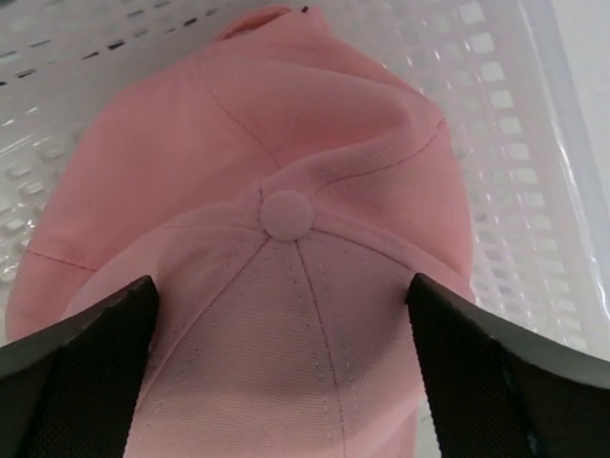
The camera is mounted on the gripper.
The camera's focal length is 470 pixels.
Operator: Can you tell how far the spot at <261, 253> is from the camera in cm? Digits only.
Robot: 13.8
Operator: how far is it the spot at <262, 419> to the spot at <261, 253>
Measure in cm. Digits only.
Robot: 4.7
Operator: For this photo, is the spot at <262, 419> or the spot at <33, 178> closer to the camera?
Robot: spot at <262, 419>
